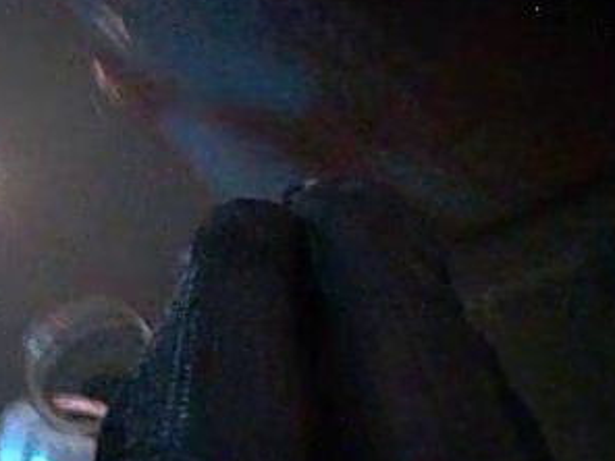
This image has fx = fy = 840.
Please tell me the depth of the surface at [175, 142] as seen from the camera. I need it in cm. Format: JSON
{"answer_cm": 17.4}
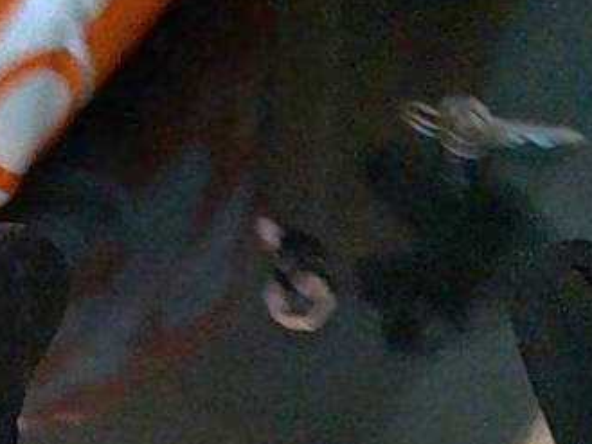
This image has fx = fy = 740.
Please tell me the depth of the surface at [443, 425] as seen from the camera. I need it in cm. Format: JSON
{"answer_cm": 25.6}
